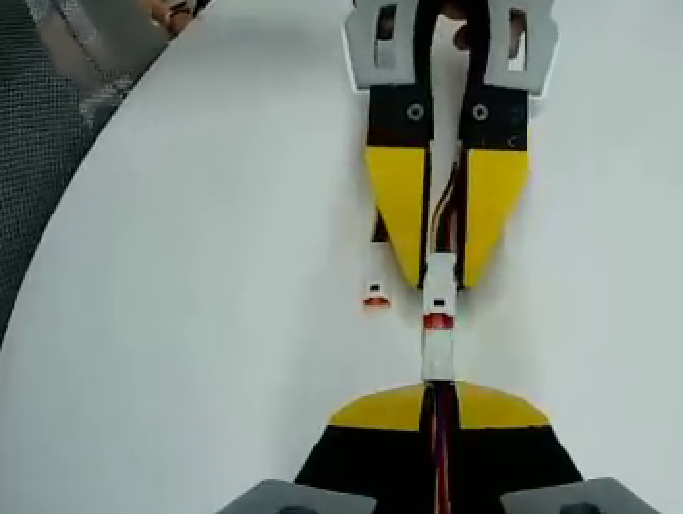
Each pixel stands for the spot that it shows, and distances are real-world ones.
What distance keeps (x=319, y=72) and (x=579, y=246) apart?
0.622 ft

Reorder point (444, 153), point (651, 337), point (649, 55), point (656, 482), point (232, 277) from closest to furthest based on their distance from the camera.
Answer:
point (656, 482) < point (651, 337) < point (232, 277) < point (444, 153) < point (649, 55)

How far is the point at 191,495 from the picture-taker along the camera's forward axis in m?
0.124

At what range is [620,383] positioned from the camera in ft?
0.393

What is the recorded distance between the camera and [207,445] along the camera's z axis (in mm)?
134

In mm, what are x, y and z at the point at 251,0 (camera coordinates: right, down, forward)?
(-102, -242, 337)

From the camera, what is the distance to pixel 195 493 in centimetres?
12.4

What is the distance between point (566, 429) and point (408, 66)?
0.455 feet

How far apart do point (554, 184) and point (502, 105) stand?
74 millimetres

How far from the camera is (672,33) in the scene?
25.0 cm

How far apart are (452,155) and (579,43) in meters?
0.176

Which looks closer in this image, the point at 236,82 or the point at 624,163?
the point at 624,163

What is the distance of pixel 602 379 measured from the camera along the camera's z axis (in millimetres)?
122

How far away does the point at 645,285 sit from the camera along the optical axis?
137mm

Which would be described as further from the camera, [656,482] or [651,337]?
[651,337]

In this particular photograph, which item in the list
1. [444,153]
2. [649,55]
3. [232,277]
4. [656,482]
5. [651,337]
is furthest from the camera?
[649,55]

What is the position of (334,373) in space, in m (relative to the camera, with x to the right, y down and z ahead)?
(-0.004, 0.042, 0.143)

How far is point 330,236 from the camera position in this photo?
0.574 ft

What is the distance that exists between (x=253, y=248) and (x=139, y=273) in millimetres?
60

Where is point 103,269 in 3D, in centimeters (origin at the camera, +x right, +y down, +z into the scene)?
(-12.4, 1.0, 18.3)

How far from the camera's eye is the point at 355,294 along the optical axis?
0.158m

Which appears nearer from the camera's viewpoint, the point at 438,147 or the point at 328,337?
the point at 328,337

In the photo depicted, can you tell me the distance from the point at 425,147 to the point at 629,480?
13.9cm
